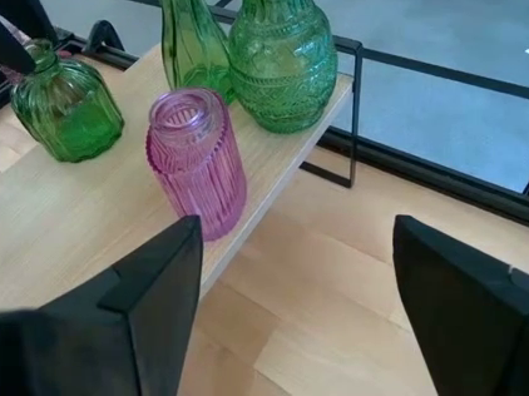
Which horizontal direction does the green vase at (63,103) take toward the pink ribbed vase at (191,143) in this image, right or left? right
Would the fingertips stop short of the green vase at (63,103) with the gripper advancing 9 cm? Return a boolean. true
